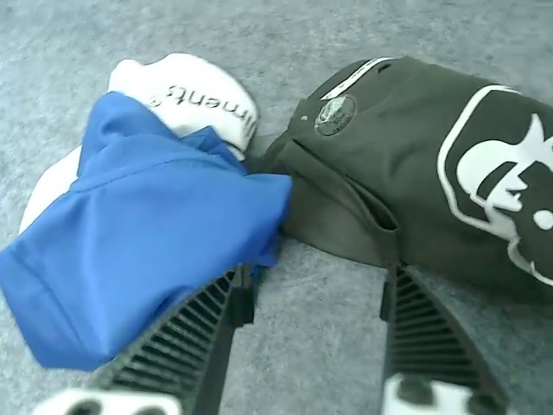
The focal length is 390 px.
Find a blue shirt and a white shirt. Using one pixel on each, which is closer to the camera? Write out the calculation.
Blue shirt: at (146, 233), depth ≈ 20.2 cm
White shirt: at (194, 91), depth ≈ 31.4 cm
Comparison: 20.2 < 31.4
Closer to the camera: blue shirt
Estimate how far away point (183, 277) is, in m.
0.195
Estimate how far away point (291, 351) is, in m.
0.282
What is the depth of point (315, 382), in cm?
27.4
